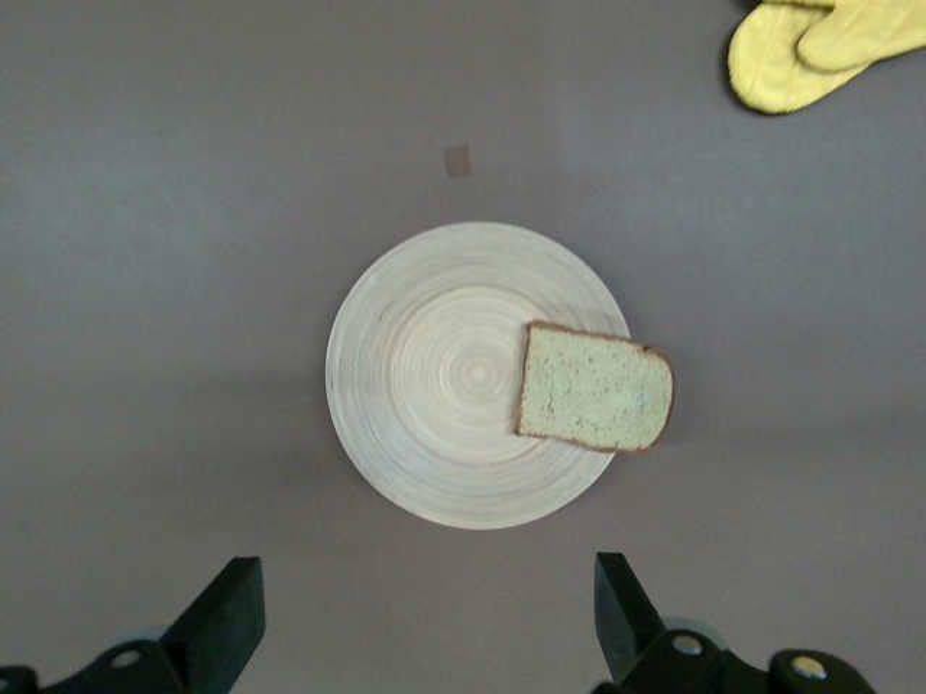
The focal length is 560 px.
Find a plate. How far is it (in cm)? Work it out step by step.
Location: (428, 333)
Endpoints: (453, 525), (493, 222)
Size in pixels = sqrt((493 - 453)^2 + (525 - 222)^2) = 306 px
True size: about 30.8 cm
Distance = focal length * true size / size in pixels = 560 * 30.8 / 306 = 56.4 cm
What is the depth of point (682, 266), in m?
0.557
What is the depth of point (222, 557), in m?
0.618
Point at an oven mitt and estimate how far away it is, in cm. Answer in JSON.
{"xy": [863, 32], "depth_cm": 49.8}
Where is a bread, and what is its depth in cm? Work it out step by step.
Location: (596, 391)
Endpoints: (523, 376), (670, 406)
Size in pixels = sqrt((670 - 523)^2 + (406 - 376)^2) = 150 px
True size: about 13.9 cm
Distance = focal length * true size / size in pixels = 560 * 13.9 / 150 = 51.9 cm
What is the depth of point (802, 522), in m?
0.591
